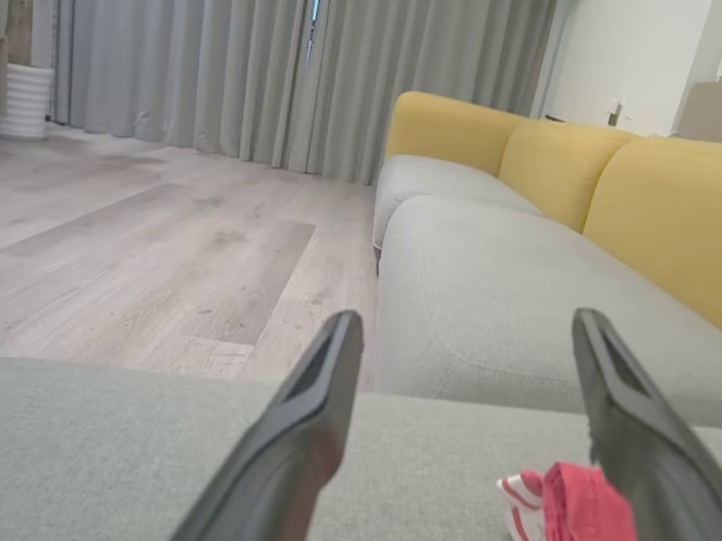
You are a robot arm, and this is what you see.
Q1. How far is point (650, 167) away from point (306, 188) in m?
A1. They're about 2.12 m apart.

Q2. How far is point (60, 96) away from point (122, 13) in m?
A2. They're about 0.62 m apart.

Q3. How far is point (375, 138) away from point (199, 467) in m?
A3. They're about 3.42 m apart.

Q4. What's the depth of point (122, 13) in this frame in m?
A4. 3.42 m from the camera.

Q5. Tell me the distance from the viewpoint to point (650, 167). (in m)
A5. 1.28 m, roughly.

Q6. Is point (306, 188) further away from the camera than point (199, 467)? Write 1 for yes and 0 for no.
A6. 1

